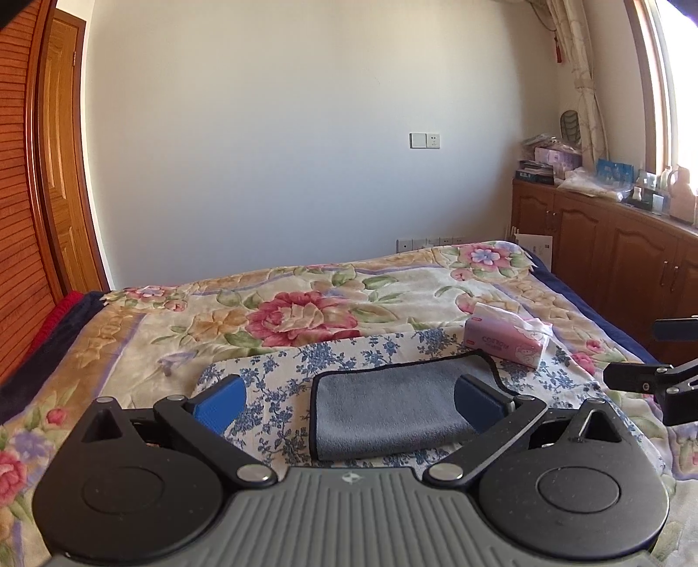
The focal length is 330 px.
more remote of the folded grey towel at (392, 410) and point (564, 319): point (564, 319)
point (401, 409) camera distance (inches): 17
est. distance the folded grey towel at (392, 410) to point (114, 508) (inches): 17
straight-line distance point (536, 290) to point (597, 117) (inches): 51
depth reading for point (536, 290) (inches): 32
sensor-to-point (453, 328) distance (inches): 25
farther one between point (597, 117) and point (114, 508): point (597, 117)
